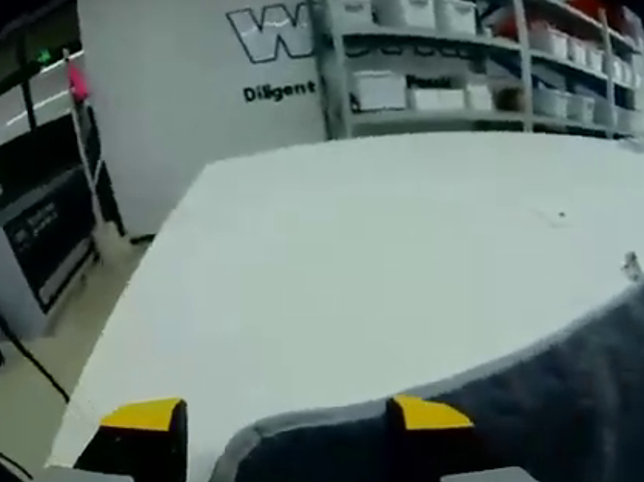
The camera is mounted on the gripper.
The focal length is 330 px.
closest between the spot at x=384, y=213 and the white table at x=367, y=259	The white table at x=367, y=259
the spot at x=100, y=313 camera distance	147 cm
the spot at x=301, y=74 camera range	221 cm
